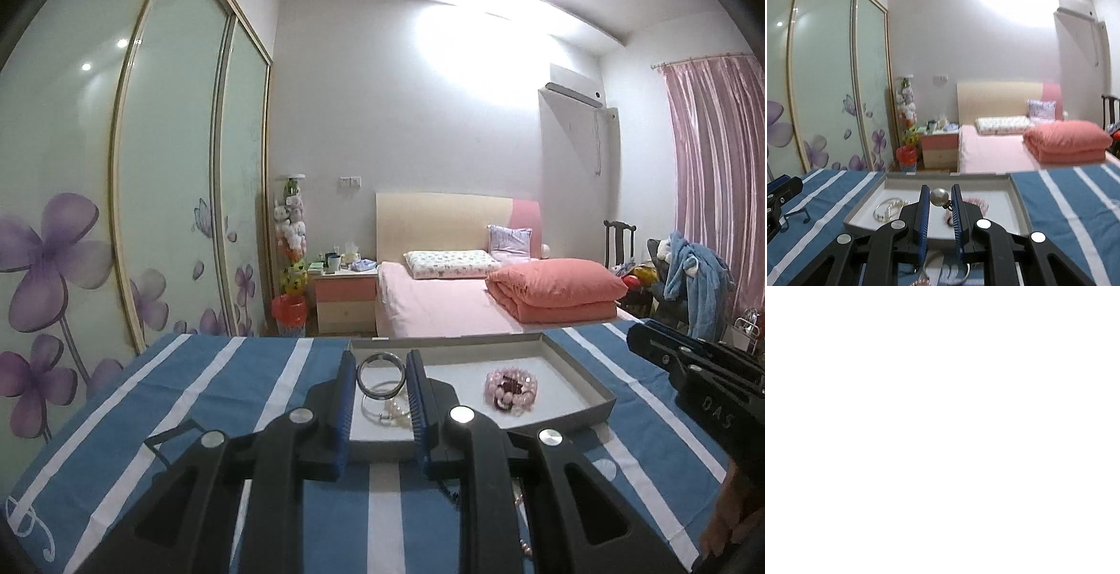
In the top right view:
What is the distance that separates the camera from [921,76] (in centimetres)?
225.9

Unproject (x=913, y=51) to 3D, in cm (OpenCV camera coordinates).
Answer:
(-39.4, -124.1, 216.9)

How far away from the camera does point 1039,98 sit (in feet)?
6.863

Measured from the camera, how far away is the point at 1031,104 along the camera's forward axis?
6.778 ft

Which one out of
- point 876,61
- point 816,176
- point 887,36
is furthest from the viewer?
point 887,36

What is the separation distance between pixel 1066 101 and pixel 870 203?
8.999 feet

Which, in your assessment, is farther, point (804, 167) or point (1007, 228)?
point (804, 167)

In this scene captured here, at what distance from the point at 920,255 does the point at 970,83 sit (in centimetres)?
230.5

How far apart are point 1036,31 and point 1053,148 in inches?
74.62

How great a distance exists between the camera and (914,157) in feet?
6.996

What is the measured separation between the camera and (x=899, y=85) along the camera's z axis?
2180 millimetres

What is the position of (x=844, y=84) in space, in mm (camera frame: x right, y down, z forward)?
(-859, -511, 1329)

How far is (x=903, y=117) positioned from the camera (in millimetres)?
2233

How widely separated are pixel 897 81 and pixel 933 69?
20.06 inches

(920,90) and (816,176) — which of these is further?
(920,90)

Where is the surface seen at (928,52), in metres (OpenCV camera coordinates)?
(-0.192, -1.206, 2.160)

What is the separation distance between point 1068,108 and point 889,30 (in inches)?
111.69

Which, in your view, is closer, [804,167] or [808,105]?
[804,167]

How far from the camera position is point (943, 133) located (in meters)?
2.088

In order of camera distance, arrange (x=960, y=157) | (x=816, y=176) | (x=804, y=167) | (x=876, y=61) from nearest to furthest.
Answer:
(x=816, y=176) < (x=804, y=167) < (x=960, y=157) < (x=876, y=61)

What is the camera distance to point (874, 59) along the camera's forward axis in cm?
181.3

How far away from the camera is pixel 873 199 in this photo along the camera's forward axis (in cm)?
38.6

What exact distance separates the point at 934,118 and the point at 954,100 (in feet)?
1.159
